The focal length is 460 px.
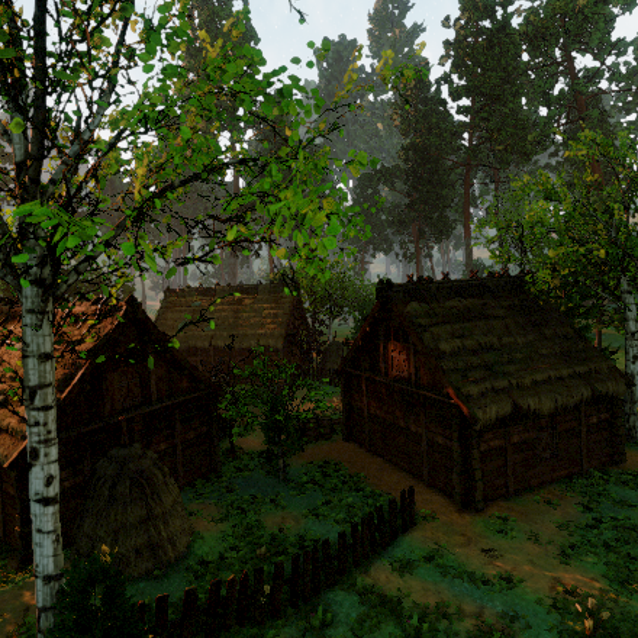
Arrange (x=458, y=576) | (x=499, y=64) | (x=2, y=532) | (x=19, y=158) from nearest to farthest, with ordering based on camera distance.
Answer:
1. (x=19, y=158)
2. (x=458, y=576)
3. (x=2, y=532)
4. (x=499, y=64)

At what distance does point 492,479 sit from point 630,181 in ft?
48.6

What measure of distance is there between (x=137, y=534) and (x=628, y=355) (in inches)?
863

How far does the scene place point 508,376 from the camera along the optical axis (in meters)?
18.5

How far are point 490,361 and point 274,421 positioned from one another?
354 inches

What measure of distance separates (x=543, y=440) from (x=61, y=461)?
1734 centimetres

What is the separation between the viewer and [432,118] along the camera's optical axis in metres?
65.0

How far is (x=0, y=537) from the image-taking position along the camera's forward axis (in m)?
15.3

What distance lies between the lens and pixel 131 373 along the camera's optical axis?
17219 mm

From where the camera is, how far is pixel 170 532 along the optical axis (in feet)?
43.9

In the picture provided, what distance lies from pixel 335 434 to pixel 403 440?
5621mm

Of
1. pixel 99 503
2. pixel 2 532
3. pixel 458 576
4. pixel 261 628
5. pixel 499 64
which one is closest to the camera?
pixel 261 628

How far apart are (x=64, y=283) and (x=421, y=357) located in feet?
45.7

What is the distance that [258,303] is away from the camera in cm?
3885

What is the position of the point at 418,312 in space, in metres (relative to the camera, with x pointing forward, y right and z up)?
(19.39, 3.91, 0.33)

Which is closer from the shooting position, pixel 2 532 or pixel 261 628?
pixel 261 628

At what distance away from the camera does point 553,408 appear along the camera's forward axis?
1864 cm

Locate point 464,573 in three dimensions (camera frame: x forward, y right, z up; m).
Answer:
(13.90, 3.91, -6.96)

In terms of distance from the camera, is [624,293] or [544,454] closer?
[544,454]

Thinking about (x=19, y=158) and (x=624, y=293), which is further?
(x=624, y=293)

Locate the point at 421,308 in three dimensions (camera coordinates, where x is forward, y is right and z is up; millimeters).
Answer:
(19569, 4067, 513)

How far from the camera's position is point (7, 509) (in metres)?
14.8

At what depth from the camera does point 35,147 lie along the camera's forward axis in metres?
7.07
